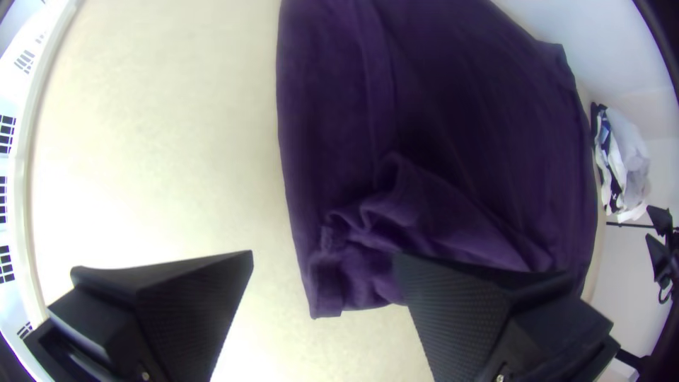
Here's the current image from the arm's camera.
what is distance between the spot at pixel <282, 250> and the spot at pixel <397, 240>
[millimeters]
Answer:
73 millimeters
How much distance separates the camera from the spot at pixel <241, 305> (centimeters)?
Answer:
14.3 centimeters
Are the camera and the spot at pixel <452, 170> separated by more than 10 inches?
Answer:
No
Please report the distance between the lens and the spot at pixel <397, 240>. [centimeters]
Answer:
14.8 centimeters
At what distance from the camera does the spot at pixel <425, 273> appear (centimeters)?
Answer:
8.1 centimeters
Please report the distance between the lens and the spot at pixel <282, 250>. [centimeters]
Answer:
14.8 centimeters
